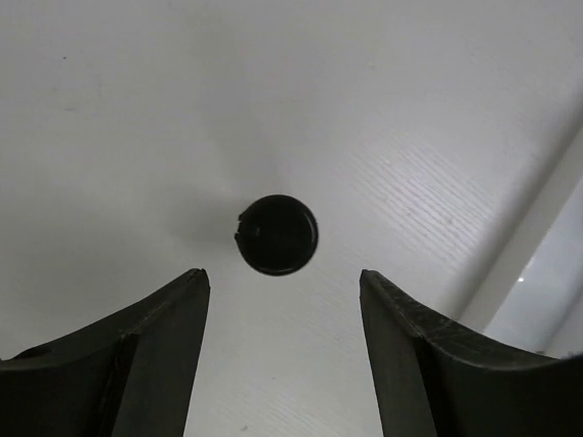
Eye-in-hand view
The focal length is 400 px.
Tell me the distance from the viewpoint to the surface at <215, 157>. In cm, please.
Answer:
~29.9 cm
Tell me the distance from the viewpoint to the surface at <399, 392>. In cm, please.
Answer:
~9.0 cm
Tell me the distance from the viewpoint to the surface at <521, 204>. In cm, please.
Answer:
~31.7 cm
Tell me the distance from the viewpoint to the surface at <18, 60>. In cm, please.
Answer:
~28.8 cm
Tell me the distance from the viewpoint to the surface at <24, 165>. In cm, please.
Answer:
~28.8 cm
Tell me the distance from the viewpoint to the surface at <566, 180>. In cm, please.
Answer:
~31.6 cm
